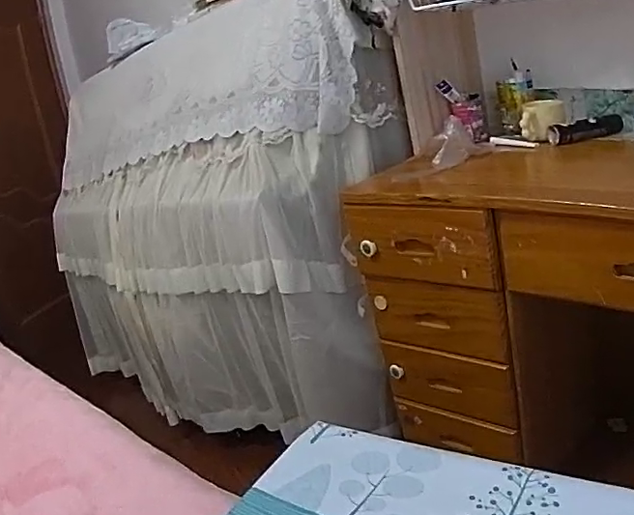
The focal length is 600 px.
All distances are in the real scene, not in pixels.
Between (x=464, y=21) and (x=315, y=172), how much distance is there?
54.1 centimetres

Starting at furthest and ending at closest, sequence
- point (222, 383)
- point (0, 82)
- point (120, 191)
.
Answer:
point (0, 82) → point (120, 191) → point (222, 383)

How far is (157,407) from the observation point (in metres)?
1.98

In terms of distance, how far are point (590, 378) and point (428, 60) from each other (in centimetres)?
82.8

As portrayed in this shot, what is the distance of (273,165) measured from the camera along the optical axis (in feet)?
4.23

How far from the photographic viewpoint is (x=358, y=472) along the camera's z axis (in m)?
0.52

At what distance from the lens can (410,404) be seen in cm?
130.9

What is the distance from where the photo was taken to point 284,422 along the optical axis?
1.51 m

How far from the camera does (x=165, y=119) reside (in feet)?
5.40

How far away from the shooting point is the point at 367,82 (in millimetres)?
1291

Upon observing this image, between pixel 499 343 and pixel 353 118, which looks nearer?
pixel 499 343

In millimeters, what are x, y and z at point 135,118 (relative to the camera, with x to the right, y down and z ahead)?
(-583, -457, 1801)

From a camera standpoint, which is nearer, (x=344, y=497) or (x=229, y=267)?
(x=344, y=497)

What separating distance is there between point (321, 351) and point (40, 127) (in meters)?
2.63

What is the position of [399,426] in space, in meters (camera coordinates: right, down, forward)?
(0.202, 0.418, 1.422)

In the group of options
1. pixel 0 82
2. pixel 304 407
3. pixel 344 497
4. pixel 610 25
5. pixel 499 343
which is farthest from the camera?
pixel 0 82

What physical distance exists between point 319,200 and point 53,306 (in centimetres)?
251.4

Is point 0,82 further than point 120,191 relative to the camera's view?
Yes

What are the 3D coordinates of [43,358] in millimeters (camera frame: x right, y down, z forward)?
(-1578, 476, 3114)

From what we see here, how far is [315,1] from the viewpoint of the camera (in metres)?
1.23

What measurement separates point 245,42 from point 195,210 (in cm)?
42.3

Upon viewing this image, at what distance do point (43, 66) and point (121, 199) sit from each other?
191.1cm

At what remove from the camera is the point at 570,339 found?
1151 millimetres
